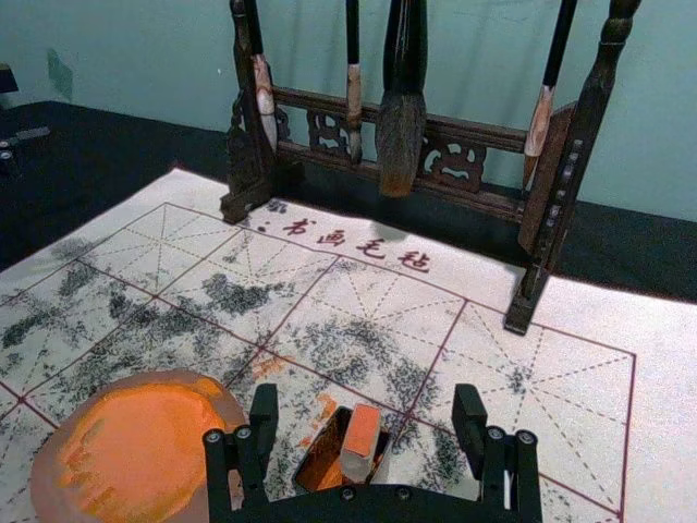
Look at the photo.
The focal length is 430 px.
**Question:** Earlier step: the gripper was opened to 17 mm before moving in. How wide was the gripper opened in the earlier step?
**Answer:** 17 mm

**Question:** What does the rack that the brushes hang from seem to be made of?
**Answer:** It seems to be made of dark, carved wood.

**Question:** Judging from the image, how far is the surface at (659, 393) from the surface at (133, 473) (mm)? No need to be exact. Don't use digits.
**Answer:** Two hundred seventy millimetres.

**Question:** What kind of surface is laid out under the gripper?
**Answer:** A white calligraphy mat with a red grid

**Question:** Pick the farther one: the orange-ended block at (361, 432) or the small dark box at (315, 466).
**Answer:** The small dark box.

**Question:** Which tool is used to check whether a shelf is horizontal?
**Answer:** A spirit level

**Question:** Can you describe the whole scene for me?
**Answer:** A black two-fingered gripper is over a stained white calligraphy mat with red grid lines, near a small open box and a block with an orange end. A round dish with an orange surface sits at the lower left. Behind them, brushes hang from a dark carved rack in front of a pale green wall.

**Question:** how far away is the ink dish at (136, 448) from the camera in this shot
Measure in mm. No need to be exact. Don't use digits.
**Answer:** Two hundred six millimetres.

